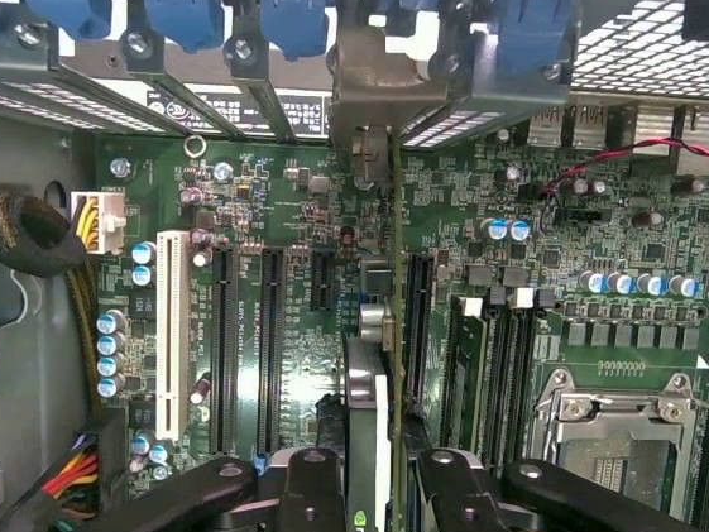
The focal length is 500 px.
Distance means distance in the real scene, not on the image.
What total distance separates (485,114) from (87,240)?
5.61 inches

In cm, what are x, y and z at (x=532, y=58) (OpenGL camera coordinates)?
(3.3, 3.8, -9.2)

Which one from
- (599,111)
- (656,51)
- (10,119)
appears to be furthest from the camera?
(599,111)

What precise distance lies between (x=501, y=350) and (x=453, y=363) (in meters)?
0.023

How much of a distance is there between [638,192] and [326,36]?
0.180 m

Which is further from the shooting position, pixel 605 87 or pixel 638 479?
pixel 638 479

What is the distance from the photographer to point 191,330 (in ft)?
0.692

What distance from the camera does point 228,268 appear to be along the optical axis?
0.676 ft

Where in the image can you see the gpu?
[369,460]

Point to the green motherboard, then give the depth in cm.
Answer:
(307, 220), 20.9 cm

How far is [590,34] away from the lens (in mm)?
119

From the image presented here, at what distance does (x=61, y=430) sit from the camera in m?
0.195

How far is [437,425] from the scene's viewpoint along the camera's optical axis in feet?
0.730

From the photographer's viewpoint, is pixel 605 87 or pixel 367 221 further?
pixel 367 221

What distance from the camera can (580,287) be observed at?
21.9cm

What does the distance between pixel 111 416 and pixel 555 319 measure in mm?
194

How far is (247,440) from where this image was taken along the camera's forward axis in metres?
0.219

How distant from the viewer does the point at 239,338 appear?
0.699 feet

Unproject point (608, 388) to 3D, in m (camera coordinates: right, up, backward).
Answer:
(0.115, -0.055, -0.226)
